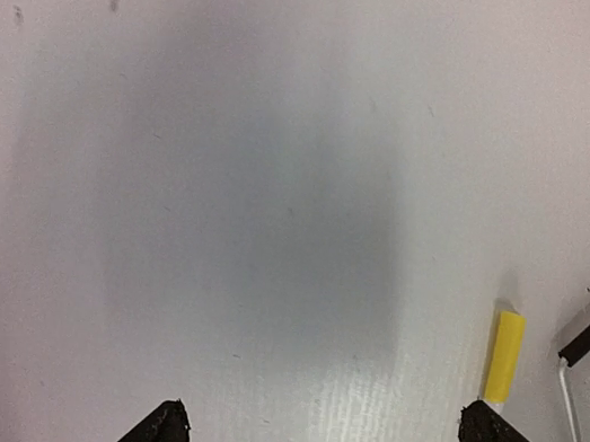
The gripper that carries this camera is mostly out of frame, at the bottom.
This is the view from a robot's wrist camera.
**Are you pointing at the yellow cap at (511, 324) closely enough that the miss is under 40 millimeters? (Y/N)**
N

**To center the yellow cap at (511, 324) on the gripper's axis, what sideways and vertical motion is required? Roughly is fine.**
Move 0.08 meters right and 0.02 meters down.

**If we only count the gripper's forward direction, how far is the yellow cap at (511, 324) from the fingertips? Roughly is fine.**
Still 0.06 meters.

